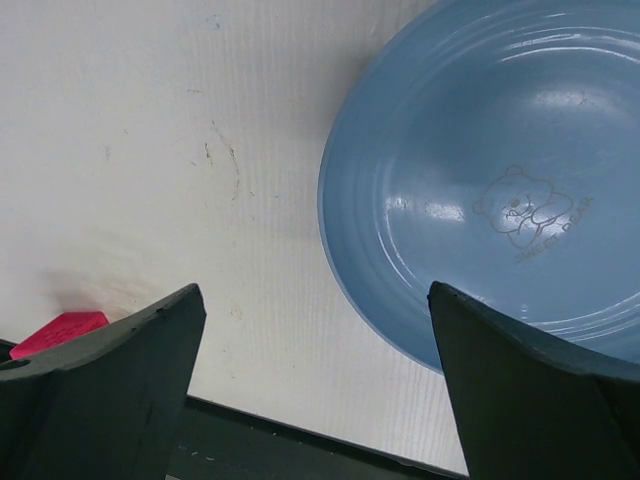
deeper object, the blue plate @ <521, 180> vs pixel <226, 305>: pixel <226, 305>
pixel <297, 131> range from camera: 20.6 cm
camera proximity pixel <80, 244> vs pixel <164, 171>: pixel <164, 171>
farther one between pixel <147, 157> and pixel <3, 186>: pixel <3, 186>
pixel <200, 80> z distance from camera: 21.0 cm
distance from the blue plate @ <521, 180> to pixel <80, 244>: 31.2 cm
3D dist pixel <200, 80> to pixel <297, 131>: 6.0 cm
